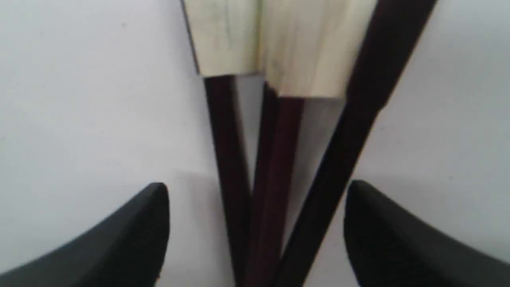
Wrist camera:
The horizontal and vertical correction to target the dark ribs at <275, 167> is 6 millimetres right and 19 millimetres up.
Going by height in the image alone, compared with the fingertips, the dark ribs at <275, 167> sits higher.
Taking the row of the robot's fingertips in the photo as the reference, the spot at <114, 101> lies above it.
